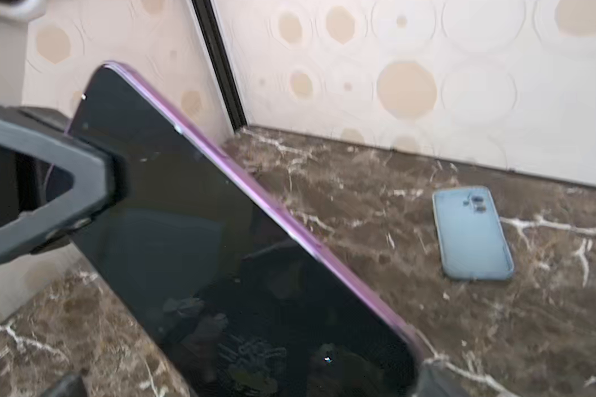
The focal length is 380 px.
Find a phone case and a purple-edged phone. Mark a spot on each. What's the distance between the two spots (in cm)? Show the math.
Phone case: pixel (476, 257), depth ≈ 46.5 cm
Purple-edged phone: pixel (281, 339), depth ≈ 11.7 cm
Difference in the image plane ≈ 27.0 cm
Depth difference = 46.5 − 11.7 = 34.8 cm
Total distance = √(difference in the image plane² + depth difference²) = √(27.0² + 34.8²) = 44.0 cm
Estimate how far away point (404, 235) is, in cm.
52.8
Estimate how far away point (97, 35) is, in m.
0.711
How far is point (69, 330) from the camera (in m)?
0.564
